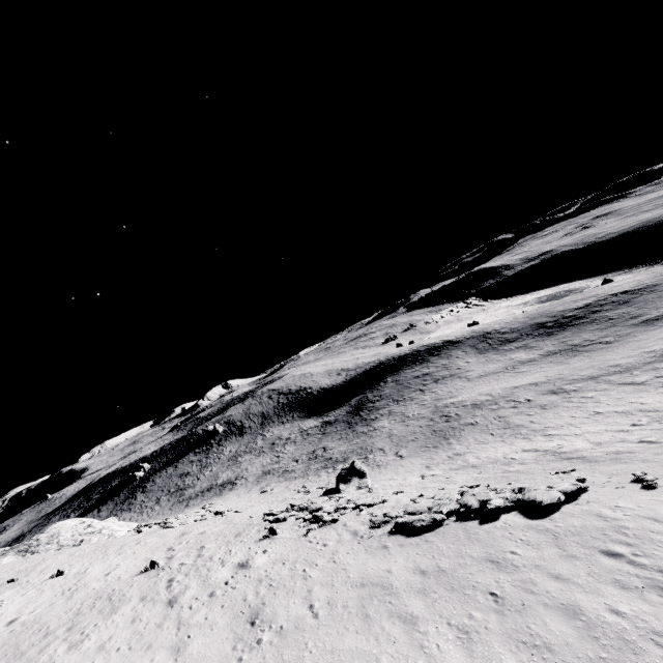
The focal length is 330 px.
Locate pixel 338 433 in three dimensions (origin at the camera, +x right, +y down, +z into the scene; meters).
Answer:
(1.22, 18.50, 60.09)

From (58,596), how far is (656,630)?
83.8 feet

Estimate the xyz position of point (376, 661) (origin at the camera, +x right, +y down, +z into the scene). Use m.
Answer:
(1.21, 8.83, 8.88)

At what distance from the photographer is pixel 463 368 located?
2363 inches

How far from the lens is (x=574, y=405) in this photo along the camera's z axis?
28.6m

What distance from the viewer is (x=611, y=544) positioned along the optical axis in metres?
10.6

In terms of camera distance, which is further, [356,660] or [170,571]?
[170,571]

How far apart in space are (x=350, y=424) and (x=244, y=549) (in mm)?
43937

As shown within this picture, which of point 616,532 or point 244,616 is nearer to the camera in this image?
point 616,532

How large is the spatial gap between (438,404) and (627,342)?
23692mm

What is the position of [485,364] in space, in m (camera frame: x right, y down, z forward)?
(26.83, 5.69, 57.81)

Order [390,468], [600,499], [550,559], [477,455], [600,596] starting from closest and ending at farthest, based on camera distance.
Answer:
1. [600,596]
2. [550,559]
3. [600,499]
4. [477,455]
5. [390,468]

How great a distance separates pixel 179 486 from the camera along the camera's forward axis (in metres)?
75.9

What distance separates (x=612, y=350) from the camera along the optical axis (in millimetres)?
39875

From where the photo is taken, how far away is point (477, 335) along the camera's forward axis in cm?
7619

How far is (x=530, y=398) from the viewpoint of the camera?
34.4m

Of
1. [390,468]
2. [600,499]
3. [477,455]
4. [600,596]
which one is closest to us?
[600,596]

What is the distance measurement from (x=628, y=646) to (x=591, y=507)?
6.49 metres

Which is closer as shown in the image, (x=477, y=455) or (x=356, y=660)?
(x=356, y=660)

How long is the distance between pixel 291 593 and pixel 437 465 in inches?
761

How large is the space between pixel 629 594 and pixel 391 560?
7368 mm

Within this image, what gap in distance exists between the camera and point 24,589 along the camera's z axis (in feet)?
65.2

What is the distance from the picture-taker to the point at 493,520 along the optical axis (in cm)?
1419
